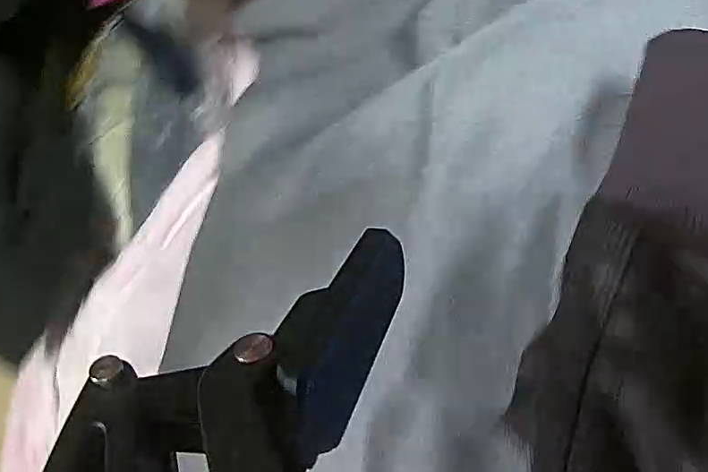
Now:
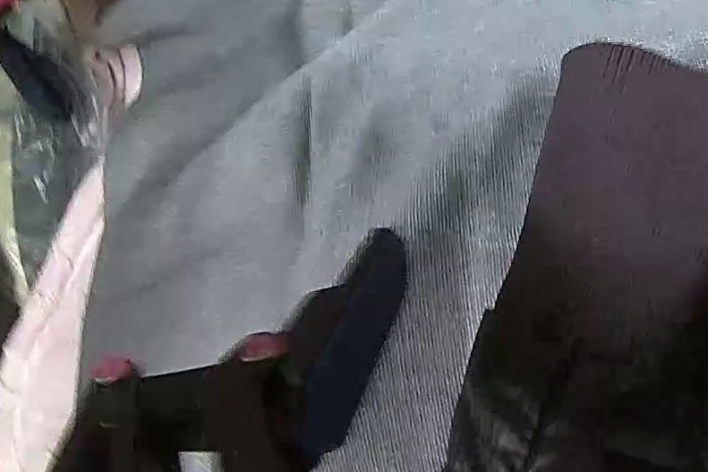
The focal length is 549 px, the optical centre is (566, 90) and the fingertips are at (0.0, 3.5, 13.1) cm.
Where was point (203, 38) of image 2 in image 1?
[322, 40]
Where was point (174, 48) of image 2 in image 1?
[296, 46]
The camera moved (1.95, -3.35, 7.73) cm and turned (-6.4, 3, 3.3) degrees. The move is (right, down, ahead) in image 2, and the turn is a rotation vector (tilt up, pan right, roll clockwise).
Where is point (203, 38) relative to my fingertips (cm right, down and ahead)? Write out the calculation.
In image 1: (322, 40)
Lens distortion: too large to triangulate
Depth by eye ≈ 25.1 cm
Right of the camera ≈ -19.7 cm
Down from the camera ≈ -2.8 cm
Offset = (right, down, depth) - fingertips = (-19.7, -2.8, 25.1) - (0.0, 3.5, 13.1) = (-19.7, -6.3, 12.0) cm
Between the fingers? no
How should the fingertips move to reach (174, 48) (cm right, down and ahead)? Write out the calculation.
In image 1: (296, 46)
Lens distortion: too large to triangulate
Depth by eye ≈ 25.1 cm
Right of the camera ≈ -22.0 cm
Down from the camera ≈ -2.3 cm
Offset = (right, down, depth) - fingertips = (-22.0, -2.3, 25.1) - (0.0, 3.5, 13.1) = (-22.0, -5.8, 12.0) cm
Between the fingers? no
